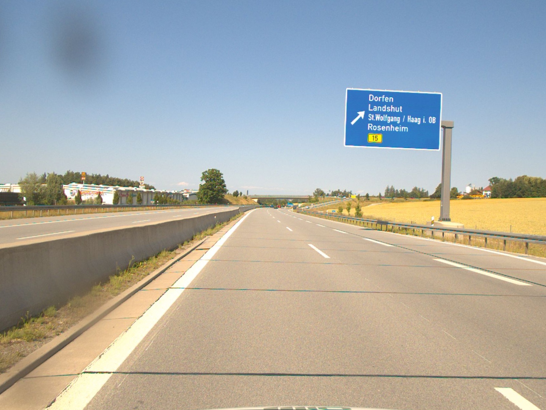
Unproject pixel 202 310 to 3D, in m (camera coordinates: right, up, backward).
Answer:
(-1.01, -1.46, -7.99)

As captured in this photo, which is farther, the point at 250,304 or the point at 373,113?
the point at 373,113

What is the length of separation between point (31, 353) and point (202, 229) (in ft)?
69.8

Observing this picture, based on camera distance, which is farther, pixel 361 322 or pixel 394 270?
pixel 394 270

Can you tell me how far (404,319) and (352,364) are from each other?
251cm

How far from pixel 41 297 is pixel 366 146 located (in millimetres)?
34160

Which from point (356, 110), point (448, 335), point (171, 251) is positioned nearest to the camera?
point (448, 335)

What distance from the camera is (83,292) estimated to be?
345 inches

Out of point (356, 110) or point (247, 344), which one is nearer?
point (247, 344)

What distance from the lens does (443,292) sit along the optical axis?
10.2 meters

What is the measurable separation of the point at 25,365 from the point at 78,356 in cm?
57

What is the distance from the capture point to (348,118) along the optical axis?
39603mm

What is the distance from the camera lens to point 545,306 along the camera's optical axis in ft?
29.4

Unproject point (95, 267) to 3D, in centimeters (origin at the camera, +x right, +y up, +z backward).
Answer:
(-318, -106, -990)

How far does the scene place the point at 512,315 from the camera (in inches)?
318

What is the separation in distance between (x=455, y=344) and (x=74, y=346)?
4.25 metres

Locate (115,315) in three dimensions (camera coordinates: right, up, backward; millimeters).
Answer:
(-2206, -1470, -7729)

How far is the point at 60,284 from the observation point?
26.8 ft

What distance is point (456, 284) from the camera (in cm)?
1135

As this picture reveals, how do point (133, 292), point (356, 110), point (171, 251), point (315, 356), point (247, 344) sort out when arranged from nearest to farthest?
1. point (315, 356)
2. point (247, 344)
3. point (133, 292)
4. point (171, 251)
5. point (356, 110)

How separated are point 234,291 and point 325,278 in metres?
2.63

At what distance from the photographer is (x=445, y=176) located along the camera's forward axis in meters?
39.9

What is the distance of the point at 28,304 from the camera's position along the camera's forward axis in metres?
6.83
